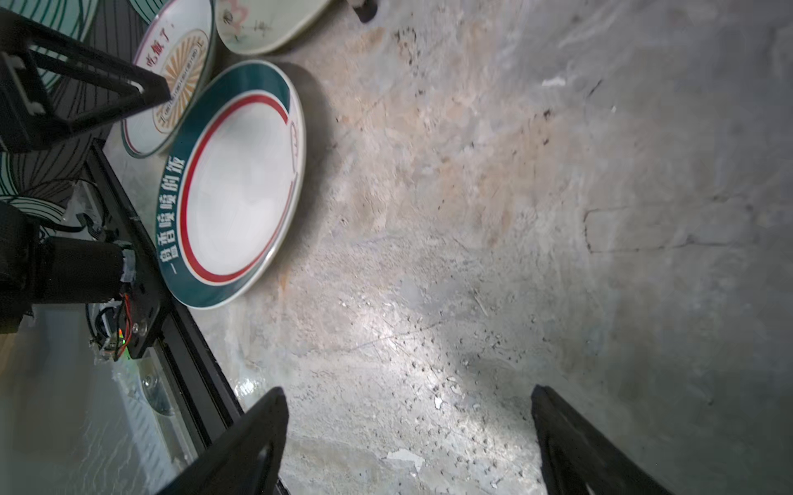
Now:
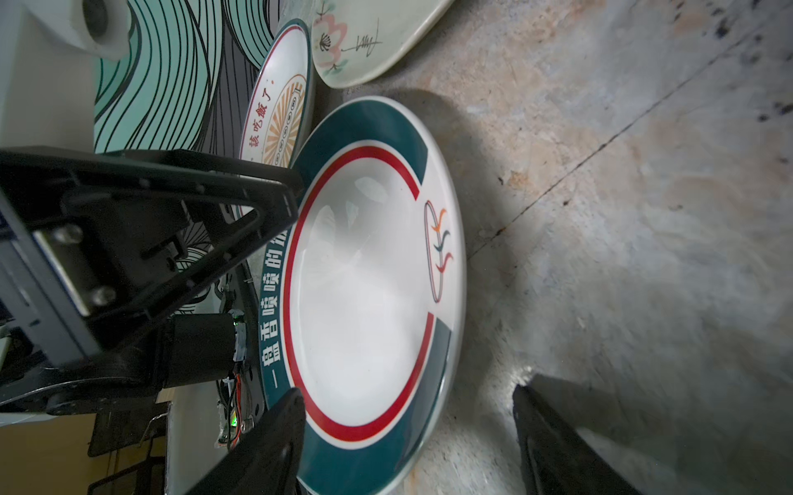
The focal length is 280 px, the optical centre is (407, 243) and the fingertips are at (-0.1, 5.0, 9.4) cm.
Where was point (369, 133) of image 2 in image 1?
[258, 86]
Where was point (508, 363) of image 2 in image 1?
[334, 208]
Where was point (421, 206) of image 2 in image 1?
[289, 125]
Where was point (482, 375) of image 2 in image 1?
[322, 218]
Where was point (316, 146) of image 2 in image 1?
[214, 94]
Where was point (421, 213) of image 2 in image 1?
[288, 129]
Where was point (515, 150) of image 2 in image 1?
[344, 105]
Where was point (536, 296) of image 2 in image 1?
[347, 173]
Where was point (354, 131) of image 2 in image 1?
[247, 84]
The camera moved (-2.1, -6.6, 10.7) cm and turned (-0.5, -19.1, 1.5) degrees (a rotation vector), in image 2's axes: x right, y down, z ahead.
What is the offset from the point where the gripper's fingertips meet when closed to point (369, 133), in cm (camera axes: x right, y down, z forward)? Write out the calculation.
Match in image 1: (258, 86)
Lens distortion: small, but non-square pixels can throw off triangulation
Estimated depth ~ 15.8 cm
Right of the camera ~ -2.2 cm
Down from the camera ~ -5.8 cm
Offset = (right, down, depth) - fingertips = (-2.2, -5.8, 15.8) - (-0.1, 5.0, 9.4) = (-2.1, -10.8, 6.4) cm
Between the fingers? no
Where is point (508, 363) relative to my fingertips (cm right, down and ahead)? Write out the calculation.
Match in image 1: (334, 208)
Lens distortion: small, but non-square pixels can throw off triangulation
Estimated depth ~ 10.2 cm
Right of the camera ~ 3.7 cm
Down from the camera ~ 4.1 cm
Offset = (right, down, depth) - fingertips = (3.7, 4.1, 10.2) - (-0.1, 5.0, 9.4) = (3.8, -0.9, 0.8) cm
Between the fingers? maybe
